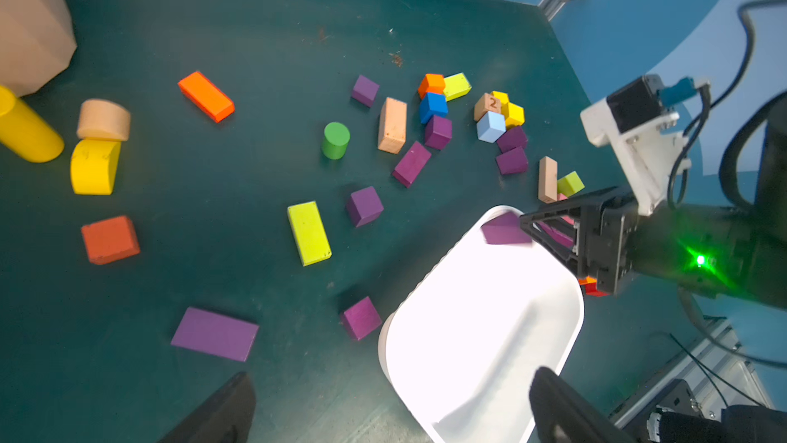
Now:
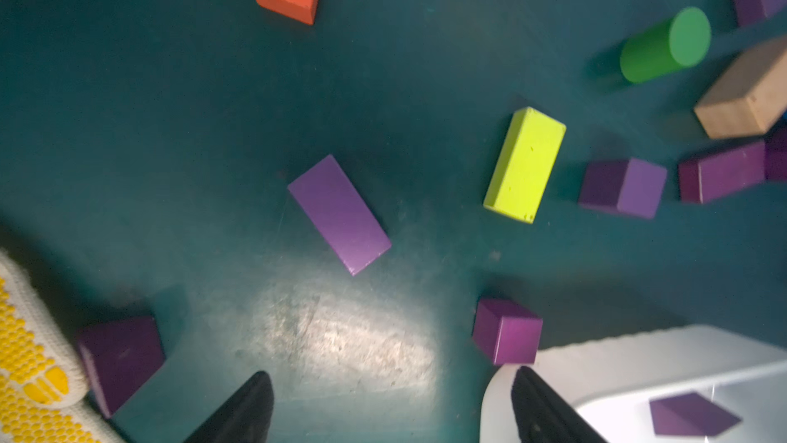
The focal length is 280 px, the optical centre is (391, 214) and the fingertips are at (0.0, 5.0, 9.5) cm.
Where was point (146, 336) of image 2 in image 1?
out of view
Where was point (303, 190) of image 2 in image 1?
[182, 338]
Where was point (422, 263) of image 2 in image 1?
[290, 322]
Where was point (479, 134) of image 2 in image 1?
[275, 234]
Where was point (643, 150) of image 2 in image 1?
[370, 180]
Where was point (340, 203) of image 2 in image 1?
[211, 327]
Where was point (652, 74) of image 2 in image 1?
[342, 151]
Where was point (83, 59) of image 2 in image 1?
out of view
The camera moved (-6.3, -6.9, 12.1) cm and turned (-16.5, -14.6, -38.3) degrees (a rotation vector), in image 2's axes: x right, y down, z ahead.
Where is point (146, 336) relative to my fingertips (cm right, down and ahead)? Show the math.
In image 1: out of view, so can't triangulate
Depth ≈ 15.3 cm
Right of the camera ≈ -13.4 cm
Down from the camera ≈ 6.2 cm
Offset = (right, down, depth) - fingertips = (-13.4, 6.2, 15.3) - (0.0, 5.0, 9.5) = (-13.4, 1.2, 5.8) cm
Would the fingertips close on that exact spot? no
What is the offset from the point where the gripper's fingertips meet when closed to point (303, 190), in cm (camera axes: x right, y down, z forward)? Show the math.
In image 1: (182, 338)
Lens distortion: small, but non-square pixels can throw off triangulation
Depth ≈ 15.2 cm
Right of the camera = (x - centre x) * depth / focal length = (303 - 391) * 15.2 / 280 = -4.8 cm
Down from the camera = (y - centre y) * depth / focal length = (190 - 214) * 15.2 / 280 = -1.3 cm
Offset = (right, down, depth) - fingertips = (-4.8, -1.3, 15.2) - (0.0, 5.0, 9.5) = (-4.8, -6.3, 5.7) cm
Would the fingertips close on that exact spot? no
